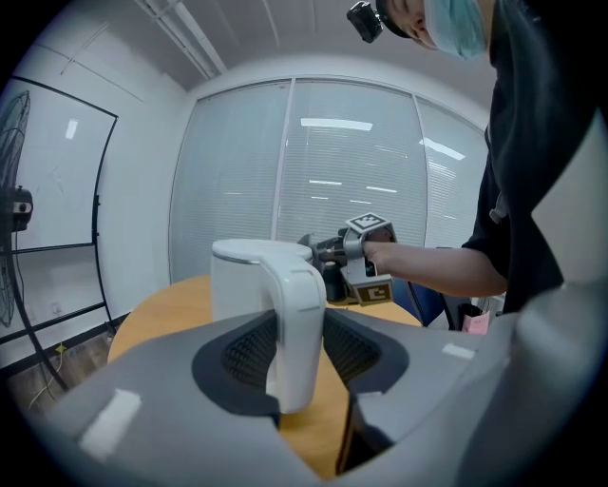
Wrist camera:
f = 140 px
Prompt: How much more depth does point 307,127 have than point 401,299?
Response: 15.7 cm.

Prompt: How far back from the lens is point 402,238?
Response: 91.1 cm.

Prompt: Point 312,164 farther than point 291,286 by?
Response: 85.7 cm.

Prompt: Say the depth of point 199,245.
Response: 106.4 cm.

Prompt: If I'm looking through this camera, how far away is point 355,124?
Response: 89.0 cm.

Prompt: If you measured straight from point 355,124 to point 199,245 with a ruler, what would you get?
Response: 160.2 cm.

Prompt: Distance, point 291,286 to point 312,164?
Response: 104.0 cm.

